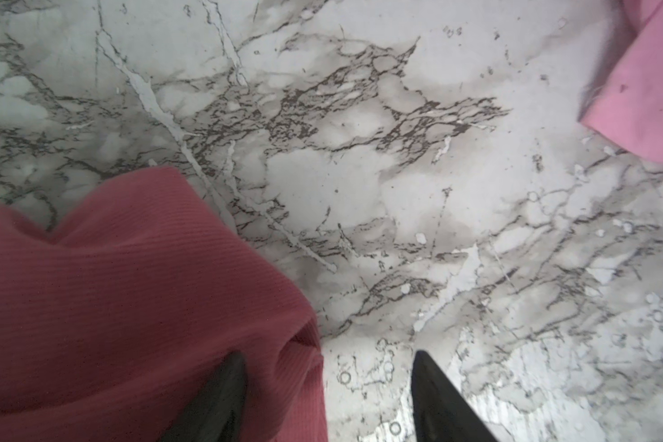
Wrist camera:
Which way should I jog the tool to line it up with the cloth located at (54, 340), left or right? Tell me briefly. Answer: Confirmed: left.
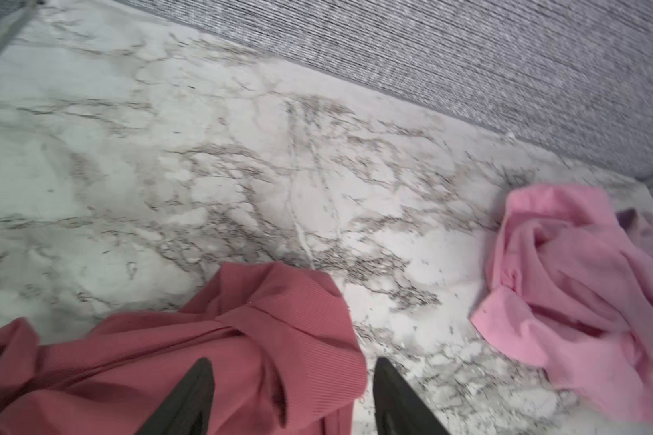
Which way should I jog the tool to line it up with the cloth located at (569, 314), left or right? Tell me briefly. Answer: Confirmed: right.
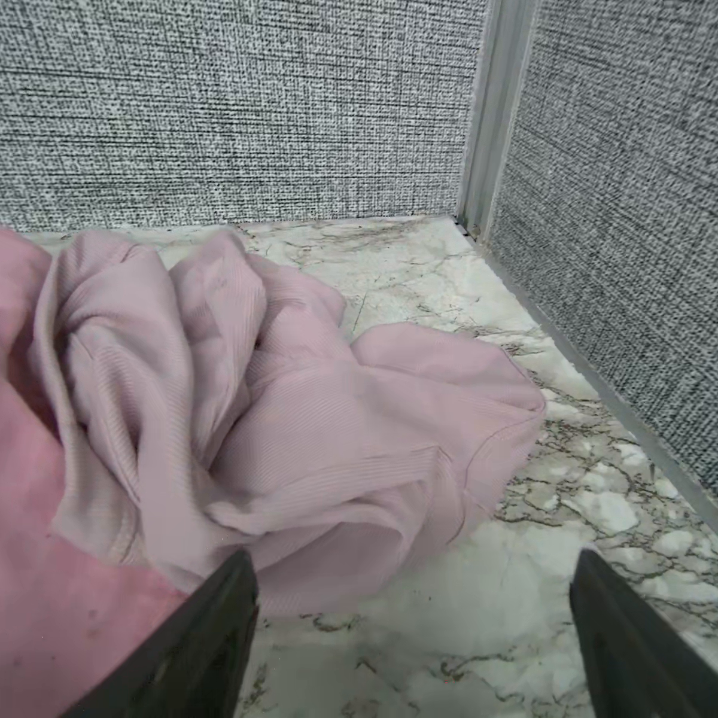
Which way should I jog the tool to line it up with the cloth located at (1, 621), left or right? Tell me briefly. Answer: Confirmed: left.
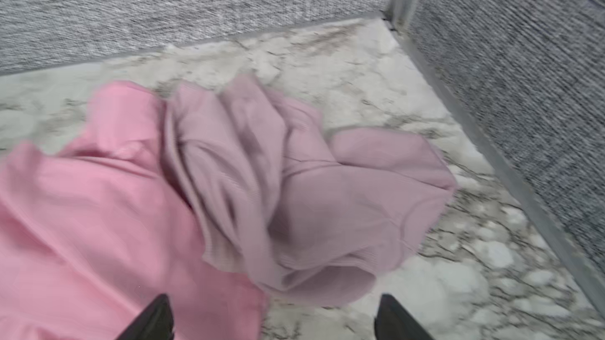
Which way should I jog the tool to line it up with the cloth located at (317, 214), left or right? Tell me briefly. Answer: Confirmed: right.
